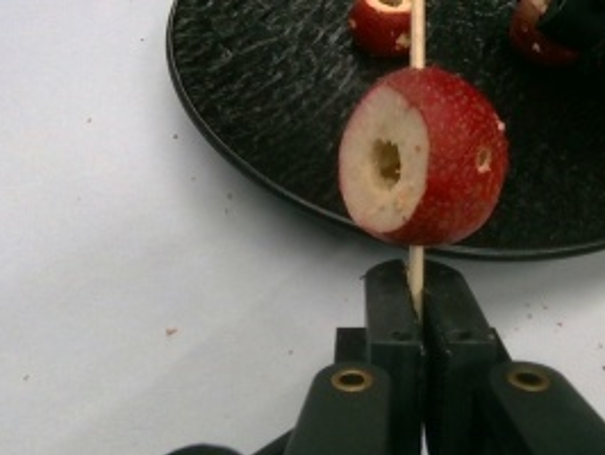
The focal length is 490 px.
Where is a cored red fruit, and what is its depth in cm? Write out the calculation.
Pixel: (424, 158)
Opposite edges: (423, 69), (423, 244)
Size in the image = 244 - 69 = 175 px
Actual size ≈ 2.8 cm
Distance = focal length * actual size / size in the image = 490 * 2.8 / 175 = 7.8 cm
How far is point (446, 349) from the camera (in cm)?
7.4
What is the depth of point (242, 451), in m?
0.12
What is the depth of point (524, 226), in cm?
14.2
